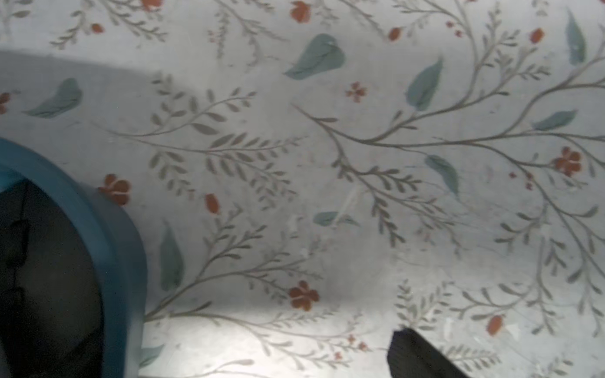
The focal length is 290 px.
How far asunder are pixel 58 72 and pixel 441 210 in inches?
8.35

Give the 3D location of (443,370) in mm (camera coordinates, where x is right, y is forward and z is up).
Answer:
(34, 81, -42)

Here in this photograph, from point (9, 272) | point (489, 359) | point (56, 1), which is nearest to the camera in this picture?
point (9, 272)

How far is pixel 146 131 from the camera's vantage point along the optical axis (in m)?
0.138

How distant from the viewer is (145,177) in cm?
13.6

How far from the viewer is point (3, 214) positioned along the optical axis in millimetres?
93

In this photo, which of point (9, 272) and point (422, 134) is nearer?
point (9, 272)

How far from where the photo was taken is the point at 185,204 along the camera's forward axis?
140mm

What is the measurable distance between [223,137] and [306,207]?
55 mm

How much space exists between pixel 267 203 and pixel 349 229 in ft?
0.149

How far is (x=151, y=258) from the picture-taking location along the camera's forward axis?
13.4 cm

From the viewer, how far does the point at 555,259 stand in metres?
0.188

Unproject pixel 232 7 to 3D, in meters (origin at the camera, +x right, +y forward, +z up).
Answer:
(-0.039, 0.152, 0.092)

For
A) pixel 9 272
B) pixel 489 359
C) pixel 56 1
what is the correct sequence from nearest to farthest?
1. pixel 9 272
2. pixel 56 1
3. pixel 489 359

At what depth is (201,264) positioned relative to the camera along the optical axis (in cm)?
14.0

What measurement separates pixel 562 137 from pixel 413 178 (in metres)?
0.095

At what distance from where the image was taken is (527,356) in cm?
18.0

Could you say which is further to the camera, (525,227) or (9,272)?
(525,227)

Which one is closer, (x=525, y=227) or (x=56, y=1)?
(x=56, y=1)

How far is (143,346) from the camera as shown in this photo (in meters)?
0.132

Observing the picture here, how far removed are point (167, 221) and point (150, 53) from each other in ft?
0.270

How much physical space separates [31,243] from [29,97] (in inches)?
3.07

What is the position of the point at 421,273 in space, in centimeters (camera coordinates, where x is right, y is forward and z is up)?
(6.1, 16.9, -4.2)
